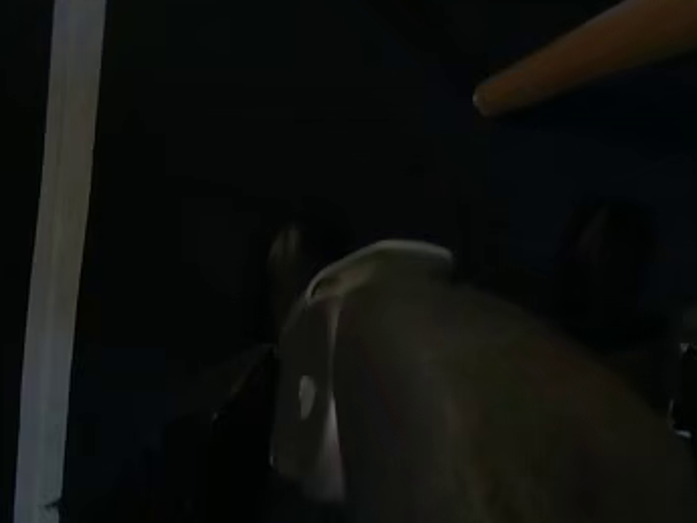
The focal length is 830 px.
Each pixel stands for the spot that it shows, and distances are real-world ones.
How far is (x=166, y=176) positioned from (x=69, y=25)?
0.397 feet

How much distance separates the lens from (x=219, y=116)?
0.615 metres

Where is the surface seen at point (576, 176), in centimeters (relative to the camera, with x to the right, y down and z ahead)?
(18.2, -6.7, 64.2)

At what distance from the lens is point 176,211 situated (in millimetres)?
620

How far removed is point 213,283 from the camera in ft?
2.063

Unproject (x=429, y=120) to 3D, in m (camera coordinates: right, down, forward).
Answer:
(0.062, -0.107, 0.626)

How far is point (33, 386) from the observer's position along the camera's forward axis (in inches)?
24.57

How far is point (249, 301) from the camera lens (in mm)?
633

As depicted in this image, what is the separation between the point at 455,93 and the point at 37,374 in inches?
14.69

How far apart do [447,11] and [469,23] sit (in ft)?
0.062

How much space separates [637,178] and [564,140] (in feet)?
0.230

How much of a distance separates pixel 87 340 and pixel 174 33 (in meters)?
0.231

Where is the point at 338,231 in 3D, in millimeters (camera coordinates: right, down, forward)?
(-6, -23, 632)

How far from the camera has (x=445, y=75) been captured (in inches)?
24.54

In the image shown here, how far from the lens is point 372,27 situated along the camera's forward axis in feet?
2.019

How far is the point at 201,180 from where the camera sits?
24.38 inches

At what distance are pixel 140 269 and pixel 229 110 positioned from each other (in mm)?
134

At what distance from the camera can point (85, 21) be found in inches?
23.58
